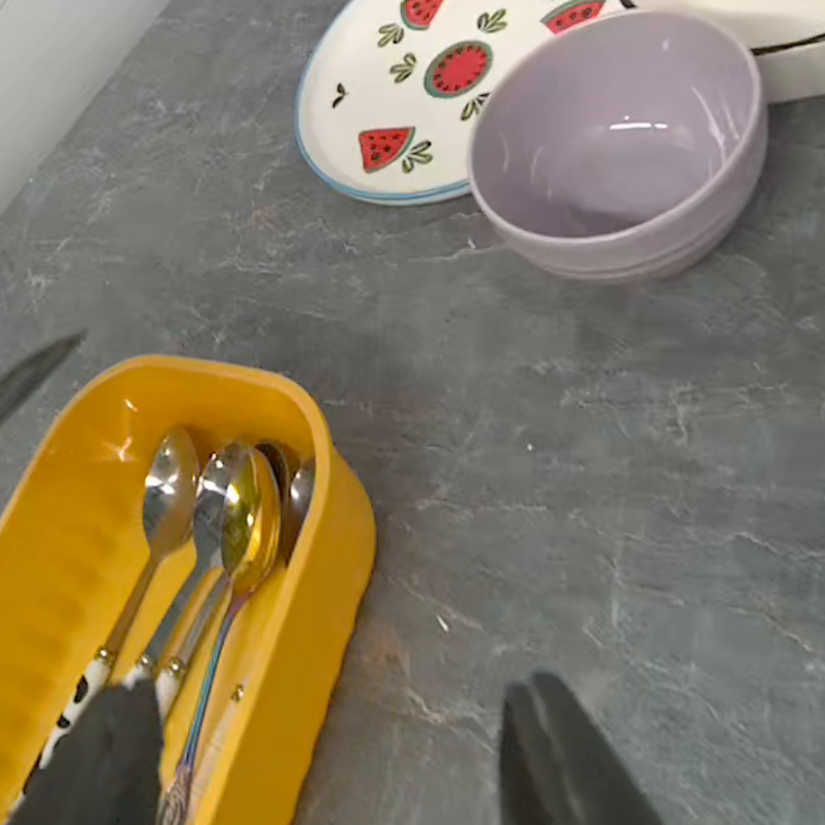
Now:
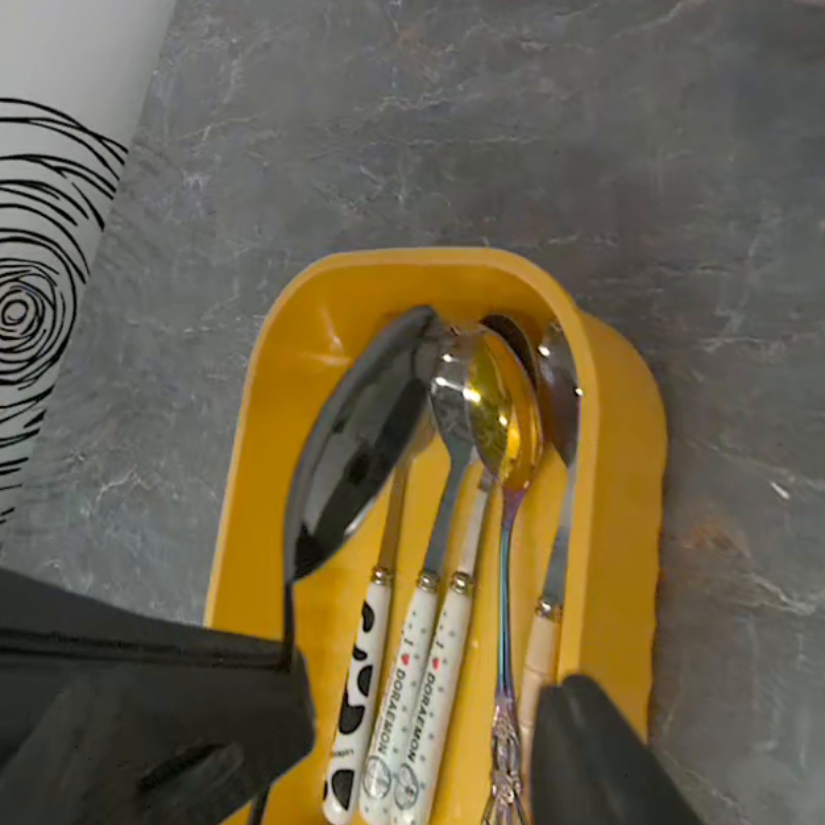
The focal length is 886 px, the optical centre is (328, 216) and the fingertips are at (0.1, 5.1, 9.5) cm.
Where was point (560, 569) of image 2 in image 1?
[256, 657]
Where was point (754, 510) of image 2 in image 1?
[420, 637]
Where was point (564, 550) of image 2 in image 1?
[263, 640]
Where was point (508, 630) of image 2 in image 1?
[203, 712]
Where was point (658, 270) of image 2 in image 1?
[399, 440]
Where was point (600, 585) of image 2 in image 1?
[279, 669]
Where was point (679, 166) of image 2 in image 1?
[433, 366]
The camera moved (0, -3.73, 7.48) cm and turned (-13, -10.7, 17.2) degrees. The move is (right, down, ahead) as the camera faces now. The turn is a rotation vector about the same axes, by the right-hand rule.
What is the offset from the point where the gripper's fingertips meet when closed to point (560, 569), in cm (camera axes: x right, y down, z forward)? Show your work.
Match in image 1: (256, 657)
Lens distortion: small
Without the rotation = (256, 657) rotated by (13, 10.7, -17.2) degrees = (516, 412)
Disparity in y = 412 - 569 = -157 px
Pixels from centre = 412 - 216 = 196 px
Depth = (focal length · move down - pixels from centre · move ahead) / disparity = (886 · (-3.73) - 196 · 7.48) / (-157) = (-3304.78 - 1466.08) / (-157) = -4770.86 / (-157) = 30.4 cm
Right of the camera ≈ 8.0 cm
Down from the camera ≈ 11.3 cm
From the fingertips = (right, down, depth) - fingertips = (8.0, 11.3, 30.4) - (0.1, 5.1, 9.5) = (7.9, 6.2, 20.9) cm
Between the fingers? no
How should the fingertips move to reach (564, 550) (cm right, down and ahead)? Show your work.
Match in image 1: (263, 640)
Lens distortion: small
Without the rotation = (263, 640) rotated by (13, 10.7, -17.2) degrees = (518, 397)
Disparity in y = 397 - 550 = -153 px
Pixels from centre = 397 - 216 = 181 px
Depth = (focal length · move down - pixels from centre · move ahead) / disparity = (886 · (-3.73) - 181 · 7.48) / (-153) = (-3304.78 - 1353.88) / (-153) = -4658.66 / (-153) = 30.4 cm
Right of the camera ≈ 8.1 cm
Down from the camera ≈ 10.7 cm
From the fingertips = (right, down, depth) - fingertips = (8.1, 10.7, 30.4) - (0.1, 5.1, 9.5) = (8.0, 5.6, 20.9) cm
Between the fingers? no
